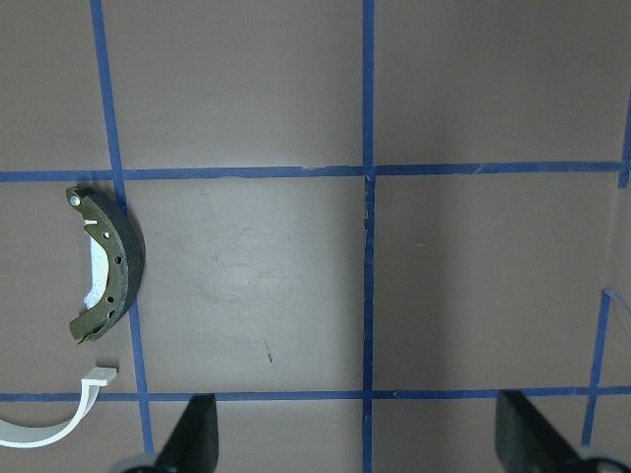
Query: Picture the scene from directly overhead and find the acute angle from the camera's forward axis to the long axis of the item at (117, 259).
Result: 2°
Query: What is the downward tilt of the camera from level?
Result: 77°
